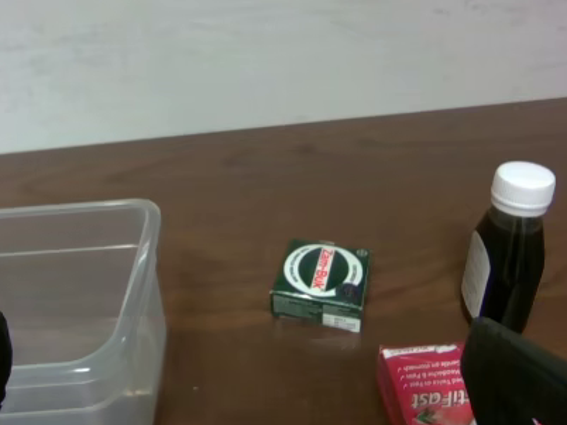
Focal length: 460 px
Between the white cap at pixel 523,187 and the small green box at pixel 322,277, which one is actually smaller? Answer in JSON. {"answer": "white cap"}
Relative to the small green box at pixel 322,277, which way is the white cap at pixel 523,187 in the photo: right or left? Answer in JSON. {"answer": "right"}
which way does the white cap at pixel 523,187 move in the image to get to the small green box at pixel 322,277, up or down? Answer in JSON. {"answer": "down"}
